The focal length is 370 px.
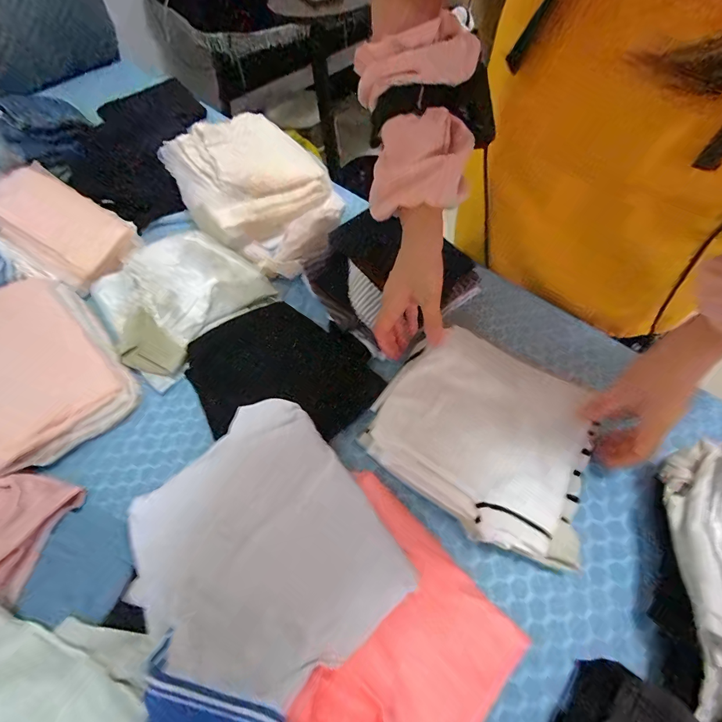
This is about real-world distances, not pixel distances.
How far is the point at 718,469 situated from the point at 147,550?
1.790ft

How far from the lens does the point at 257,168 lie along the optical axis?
56.1 centimetres

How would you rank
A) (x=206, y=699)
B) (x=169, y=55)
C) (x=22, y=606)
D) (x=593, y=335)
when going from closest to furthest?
(x=206, y=699), (x=22, y=606), (x=593, y=335), (x=169, y=55)

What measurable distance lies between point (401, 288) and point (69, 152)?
0.83m

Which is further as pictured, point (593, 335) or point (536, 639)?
point (593, 335)

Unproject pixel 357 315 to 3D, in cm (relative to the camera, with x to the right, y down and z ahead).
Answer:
(-0.4, -6.1, 48.8)

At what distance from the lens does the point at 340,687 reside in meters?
0.30

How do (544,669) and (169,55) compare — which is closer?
(544,669)

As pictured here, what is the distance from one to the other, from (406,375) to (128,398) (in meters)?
0.36

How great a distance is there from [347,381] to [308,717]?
0.33 m

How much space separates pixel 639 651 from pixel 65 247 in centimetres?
87.1

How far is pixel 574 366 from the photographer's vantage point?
47.4 cm

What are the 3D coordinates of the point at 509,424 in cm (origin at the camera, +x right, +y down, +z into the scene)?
(16.2, 6.9, 39.8)

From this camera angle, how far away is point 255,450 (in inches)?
16.32

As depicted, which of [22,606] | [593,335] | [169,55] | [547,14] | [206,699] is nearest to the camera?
[206,699]

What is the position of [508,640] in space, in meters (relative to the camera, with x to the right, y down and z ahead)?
(0.132, 0.250, 0.328)

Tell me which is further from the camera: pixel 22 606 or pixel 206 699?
pixel 22 606

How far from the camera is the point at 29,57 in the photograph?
87.5 centimetres

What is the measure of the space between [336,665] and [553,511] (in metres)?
0.24

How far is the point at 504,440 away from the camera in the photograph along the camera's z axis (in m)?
0.39

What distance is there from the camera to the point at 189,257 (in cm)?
58.3

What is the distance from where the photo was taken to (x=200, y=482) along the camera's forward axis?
1.344 ft

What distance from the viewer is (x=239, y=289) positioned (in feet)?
1.79
